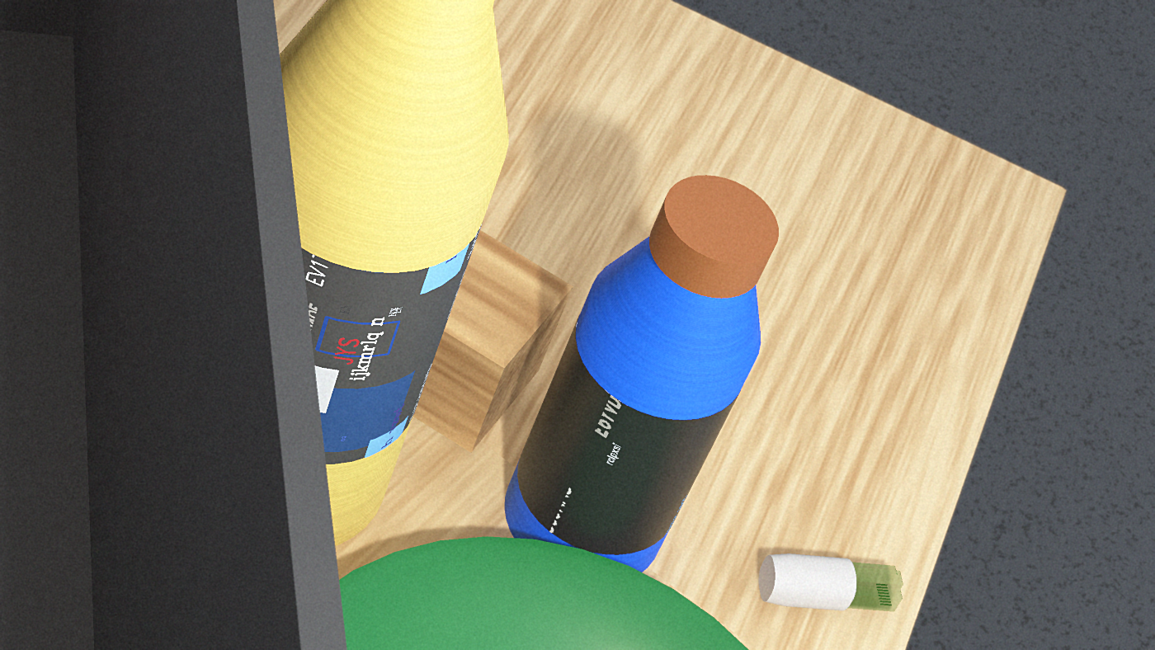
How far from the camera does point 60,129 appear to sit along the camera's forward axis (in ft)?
2.379

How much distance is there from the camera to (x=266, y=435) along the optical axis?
15.83 inches

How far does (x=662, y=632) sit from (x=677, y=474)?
4.4cm

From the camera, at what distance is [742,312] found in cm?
60.4

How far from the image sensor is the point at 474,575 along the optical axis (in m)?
0.641

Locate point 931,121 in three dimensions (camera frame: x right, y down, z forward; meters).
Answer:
(0.310, -0.178, 2.091)

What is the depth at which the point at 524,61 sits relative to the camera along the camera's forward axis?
31.86 inches

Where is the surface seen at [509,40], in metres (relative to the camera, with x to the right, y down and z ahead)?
(-0.023, -0.097, 0.814)

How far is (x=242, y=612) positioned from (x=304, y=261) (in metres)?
0.166

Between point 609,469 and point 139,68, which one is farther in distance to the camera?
point 609,469

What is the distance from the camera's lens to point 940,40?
217.2 cm

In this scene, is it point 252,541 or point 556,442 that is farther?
point 556,442

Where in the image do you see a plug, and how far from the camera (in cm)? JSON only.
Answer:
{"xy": [828, 583], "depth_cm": 67.7}

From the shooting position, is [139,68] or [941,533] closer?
[139,68]

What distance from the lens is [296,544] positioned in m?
0.378

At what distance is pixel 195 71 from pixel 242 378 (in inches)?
3.98

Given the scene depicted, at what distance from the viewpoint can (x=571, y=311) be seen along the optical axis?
0.738m

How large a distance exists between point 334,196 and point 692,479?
150 millimetres
